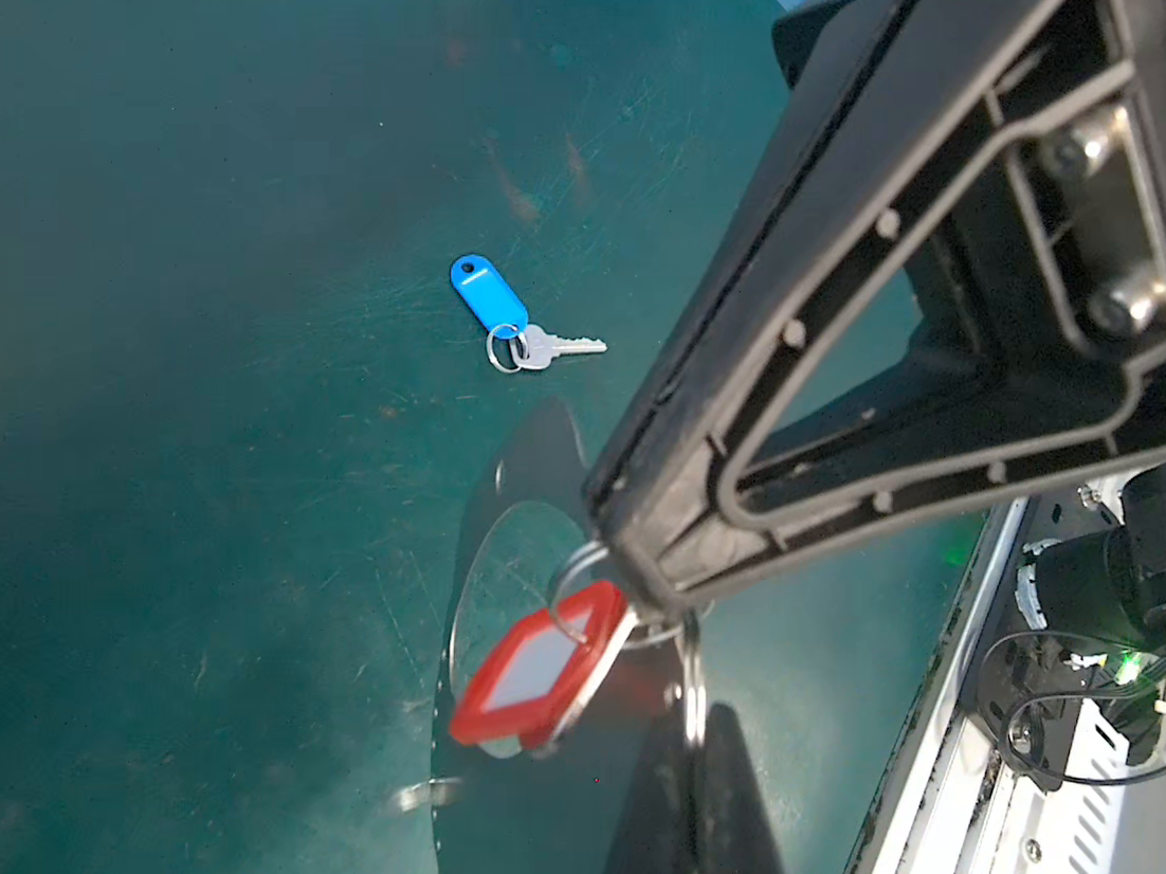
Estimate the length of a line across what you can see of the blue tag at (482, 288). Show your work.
Real size ≈ 4.8 cm
Edge pixels: (458, 258), (517, 332)
Apparent size = √((517 - 458)² + (332 - 258)²) = 95 px
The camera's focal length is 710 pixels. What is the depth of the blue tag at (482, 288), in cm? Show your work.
Distance from the camera = focal length × real size / apparent size = 710 × 4.8 / 95 = 35.9 cm
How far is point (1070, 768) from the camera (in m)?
0.392
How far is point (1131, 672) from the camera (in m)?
0.375
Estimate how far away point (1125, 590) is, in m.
0.353
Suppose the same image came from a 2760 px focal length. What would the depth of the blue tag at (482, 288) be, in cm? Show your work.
Distance from the camera = focal length × real size / apparent size = 2760 × 4.8 / 95 = 139.5 cm
